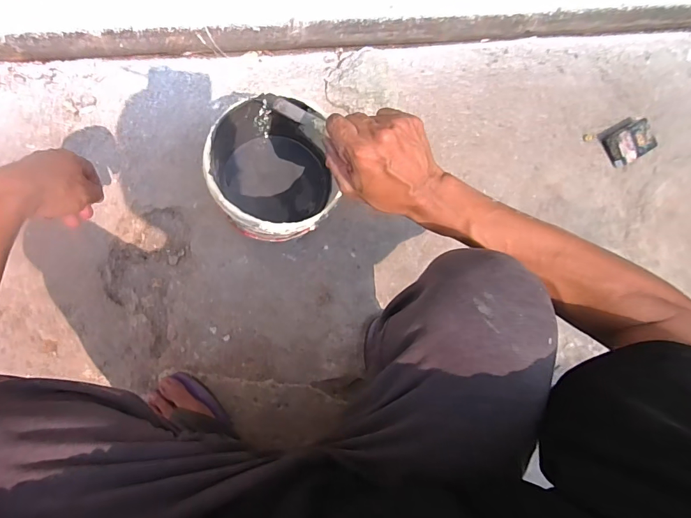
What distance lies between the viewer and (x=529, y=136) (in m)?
0.744

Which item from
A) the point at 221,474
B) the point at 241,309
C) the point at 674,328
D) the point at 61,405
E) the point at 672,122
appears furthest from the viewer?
the point at 672,122

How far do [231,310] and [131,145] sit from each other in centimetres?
31.0

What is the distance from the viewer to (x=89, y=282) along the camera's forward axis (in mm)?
574

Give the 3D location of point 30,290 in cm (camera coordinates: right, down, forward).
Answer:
(-48.0, 4.8, 55.9)

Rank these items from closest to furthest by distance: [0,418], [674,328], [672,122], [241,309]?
[0,418], [674,328], [241,309], [672,122]

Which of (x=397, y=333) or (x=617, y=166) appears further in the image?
(x=617, y=166)

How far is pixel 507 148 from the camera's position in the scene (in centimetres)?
73.7

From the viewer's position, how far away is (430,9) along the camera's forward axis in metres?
0.649

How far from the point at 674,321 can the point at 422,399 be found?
0.201 m

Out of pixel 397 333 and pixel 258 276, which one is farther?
pixel 258 276

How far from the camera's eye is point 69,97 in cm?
58.9

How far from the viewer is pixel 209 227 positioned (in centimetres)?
62.3

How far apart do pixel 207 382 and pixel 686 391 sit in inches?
21.74

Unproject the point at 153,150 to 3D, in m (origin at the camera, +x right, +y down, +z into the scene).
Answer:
(-0.313, -0.175, 0.614)

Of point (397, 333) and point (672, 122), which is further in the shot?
point (672, 122)

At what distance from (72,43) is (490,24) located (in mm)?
664

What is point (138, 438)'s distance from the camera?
0.315 meters

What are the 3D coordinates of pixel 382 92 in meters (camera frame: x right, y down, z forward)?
(0.058, -0.273, 0.655)

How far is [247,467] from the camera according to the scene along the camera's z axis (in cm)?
37.2

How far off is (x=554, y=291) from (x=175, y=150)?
22.43 inches

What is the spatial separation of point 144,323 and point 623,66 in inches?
38.24

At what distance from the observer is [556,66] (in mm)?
756
